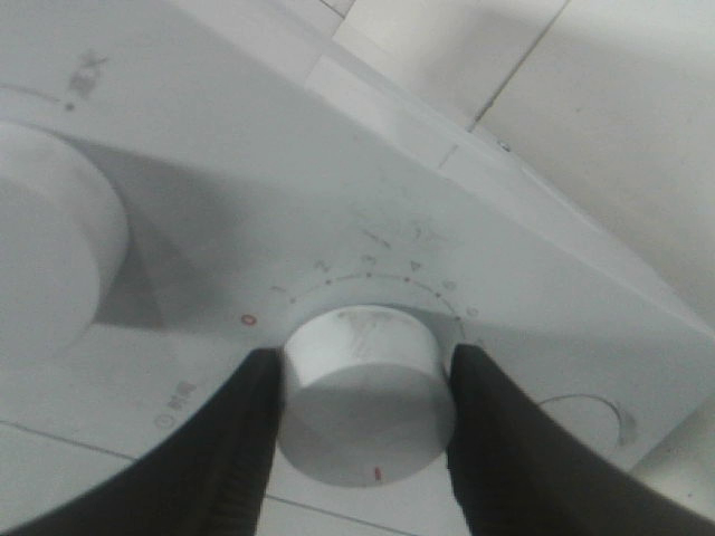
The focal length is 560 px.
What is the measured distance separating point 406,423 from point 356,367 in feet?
0.05

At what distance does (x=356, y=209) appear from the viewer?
0.352ft

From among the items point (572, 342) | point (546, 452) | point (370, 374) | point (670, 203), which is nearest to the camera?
point (546, 452)

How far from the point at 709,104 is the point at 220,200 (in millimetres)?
201

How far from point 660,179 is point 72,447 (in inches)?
8.53

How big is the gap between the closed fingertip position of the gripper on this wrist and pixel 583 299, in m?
0.05

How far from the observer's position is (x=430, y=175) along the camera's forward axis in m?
0.11

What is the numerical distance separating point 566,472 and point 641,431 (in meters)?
0.09

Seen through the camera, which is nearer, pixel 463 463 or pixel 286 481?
pixel 463 463

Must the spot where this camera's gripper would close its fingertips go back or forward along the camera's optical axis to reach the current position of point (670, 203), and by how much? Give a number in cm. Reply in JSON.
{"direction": "forward", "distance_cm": 9.0}

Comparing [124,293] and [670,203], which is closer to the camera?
[124,293]

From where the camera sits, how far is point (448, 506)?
0.15 m

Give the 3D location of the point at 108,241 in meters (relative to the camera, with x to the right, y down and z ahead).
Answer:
(-0.040, -0.001, 0.091)

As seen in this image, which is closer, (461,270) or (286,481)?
(461,270)

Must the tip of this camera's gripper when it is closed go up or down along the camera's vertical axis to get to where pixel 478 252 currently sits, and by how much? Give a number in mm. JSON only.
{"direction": "up", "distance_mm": 30}

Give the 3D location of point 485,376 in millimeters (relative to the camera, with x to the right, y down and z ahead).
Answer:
(24, 24, 104)

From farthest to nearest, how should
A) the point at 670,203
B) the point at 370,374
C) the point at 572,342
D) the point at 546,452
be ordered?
the point at 670,203 → the point at 572,342 → the point at 370,374 → the point at 546,452

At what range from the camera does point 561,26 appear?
0.34 metres

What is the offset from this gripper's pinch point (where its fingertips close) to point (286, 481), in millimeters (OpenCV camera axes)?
(-18, 28, 21)

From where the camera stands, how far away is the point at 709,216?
194 millimetres

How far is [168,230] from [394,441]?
0.195ft

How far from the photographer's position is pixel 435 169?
0.11m

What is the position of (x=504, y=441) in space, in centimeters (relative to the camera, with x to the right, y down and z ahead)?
(2.2, 2.9, 8.3)

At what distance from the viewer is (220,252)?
10.8cm

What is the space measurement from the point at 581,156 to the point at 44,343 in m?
0.24

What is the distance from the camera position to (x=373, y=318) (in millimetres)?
111

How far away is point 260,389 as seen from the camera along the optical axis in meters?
0.10
